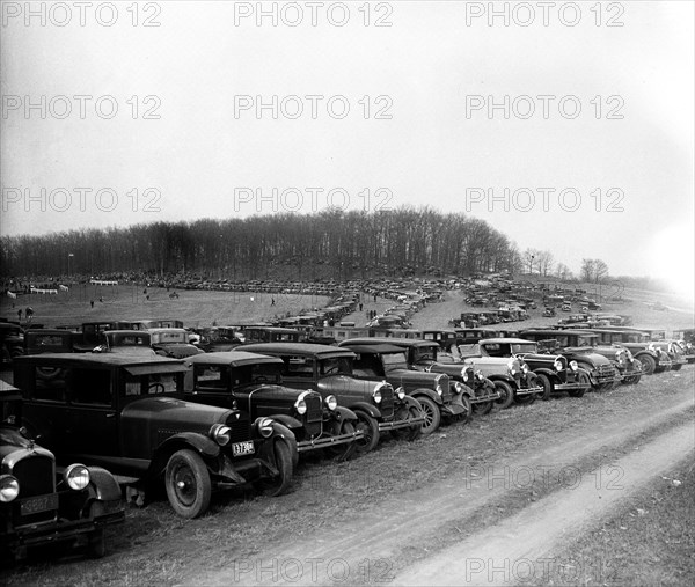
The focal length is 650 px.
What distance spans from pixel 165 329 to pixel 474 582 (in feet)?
69.2

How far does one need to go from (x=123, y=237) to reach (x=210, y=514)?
107ft

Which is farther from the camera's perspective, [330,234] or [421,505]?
[330,234]

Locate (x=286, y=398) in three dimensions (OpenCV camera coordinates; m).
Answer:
(-0.95, 1.65, 10.22)

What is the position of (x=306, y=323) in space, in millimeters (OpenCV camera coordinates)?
(-2365, 1732, 37625)

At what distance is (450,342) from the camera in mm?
24719

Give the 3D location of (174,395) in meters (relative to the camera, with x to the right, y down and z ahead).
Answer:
(-2.43, 1.43, 9.20)

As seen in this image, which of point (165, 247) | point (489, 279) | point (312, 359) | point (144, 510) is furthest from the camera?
point (489, 279)

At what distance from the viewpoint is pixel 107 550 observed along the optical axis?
6754 mm

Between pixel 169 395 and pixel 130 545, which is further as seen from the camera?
pixel 169 395

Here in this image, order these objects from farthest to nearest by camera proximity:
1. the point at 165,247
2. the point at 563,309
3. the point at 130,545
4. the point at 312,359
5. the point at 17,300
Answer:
the point at 563,309
the point at 165,247
the point at 17,300
the point at 312,359
the point at 130,545

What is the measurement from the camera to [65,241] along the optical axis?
28.8 metres

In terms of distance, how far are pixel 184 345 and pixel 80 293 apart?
9416 millimetres

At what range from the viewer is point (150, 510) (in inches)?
320

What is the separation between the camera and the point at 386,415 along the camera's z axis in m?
12.1

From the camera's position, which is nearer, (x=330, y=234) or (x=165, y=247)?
(x=165, y=247)

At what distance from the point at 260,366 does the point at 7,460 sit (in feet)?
16.7

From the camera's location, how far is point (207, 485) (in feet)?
25.3

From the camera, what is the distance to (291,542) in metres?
6.96

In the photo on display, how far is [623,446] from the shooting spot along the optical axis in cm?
1211

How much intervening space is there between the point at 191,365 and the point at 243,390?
0.95m

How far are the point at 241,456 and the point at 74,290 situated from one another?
25757 millimetres

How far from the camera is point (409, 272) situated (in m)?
78.4
